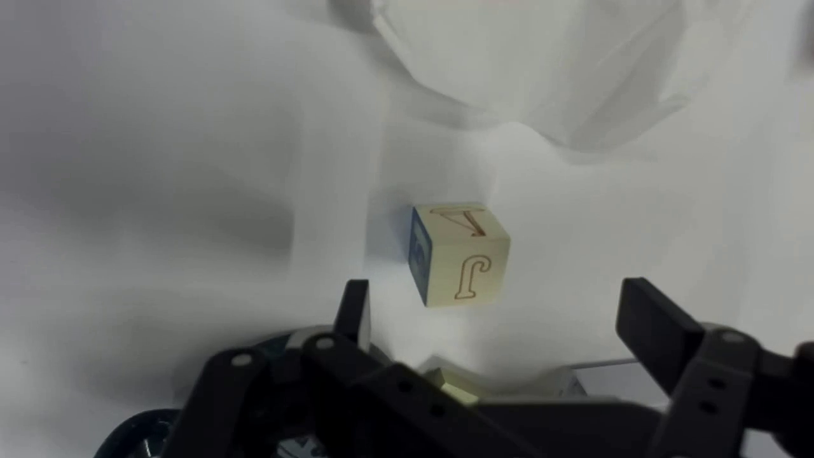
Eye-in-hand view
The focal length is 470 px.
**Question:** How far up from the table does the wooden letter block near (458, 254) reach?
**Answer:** 3.3 cm.

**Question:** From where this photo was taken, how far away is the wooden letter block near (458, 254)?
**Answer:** 16.7 cm.

